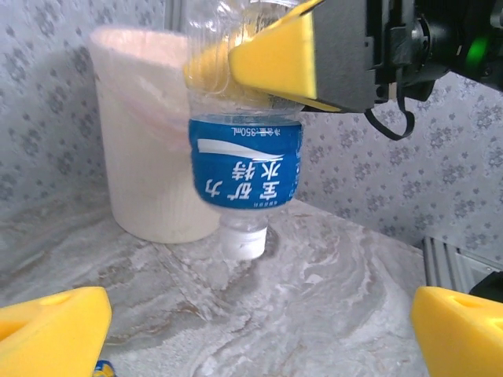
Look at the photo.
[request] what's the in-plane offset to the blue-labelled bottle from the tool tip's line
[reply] 0 in to the left, 1 in up
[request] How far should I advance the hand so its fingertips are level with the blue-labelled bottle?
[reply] 3 in
